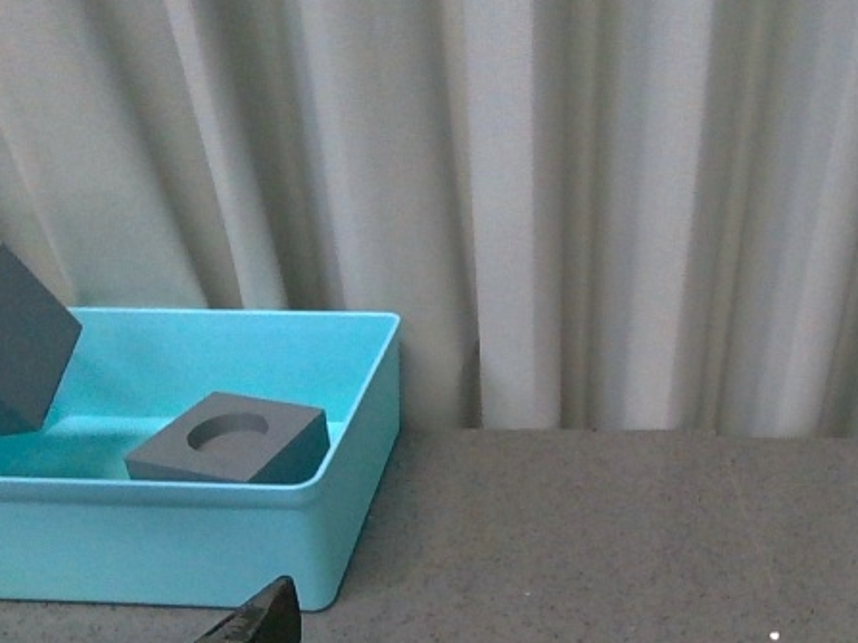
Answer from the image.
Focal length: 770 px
Moving straight along its axis, the tool tip reaches the level of the blue box at (27, 517) after 26.6 centimeters.
From the hand's current position, the blue box at (27, 517) is to the left.
